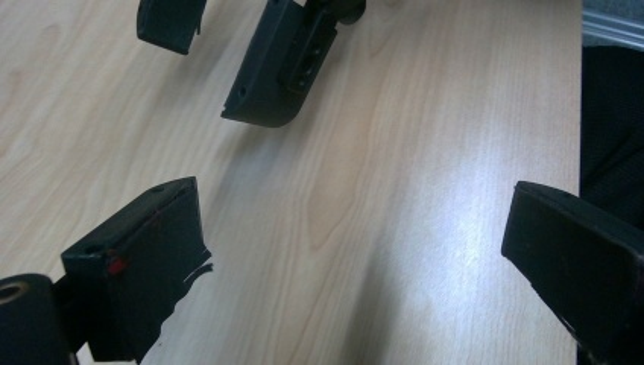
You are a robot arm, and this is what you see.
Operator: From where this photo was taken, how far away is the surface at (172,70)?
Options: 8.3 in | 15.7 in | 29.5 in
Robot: 8.3 in
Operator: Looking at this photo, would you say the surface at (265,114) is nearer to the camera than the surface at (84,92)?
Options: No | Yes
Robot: Yes
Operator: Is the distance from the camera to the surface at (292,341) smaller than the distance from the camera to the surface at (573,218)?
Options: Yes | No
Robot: No
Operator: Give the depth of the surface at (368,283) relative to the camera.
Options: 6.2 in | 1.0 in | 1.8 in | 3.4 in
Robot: 6.2 in
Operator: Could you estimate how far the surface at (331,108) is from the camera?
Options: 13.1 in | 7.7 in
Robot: 7.7 in
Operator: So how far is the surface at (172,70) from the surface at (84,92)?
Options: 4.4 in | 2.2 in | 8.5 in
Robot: 2.2 in
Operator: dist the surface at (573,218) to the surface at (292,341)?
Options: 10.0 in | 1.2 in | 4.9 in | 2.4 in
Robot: 4.9 in
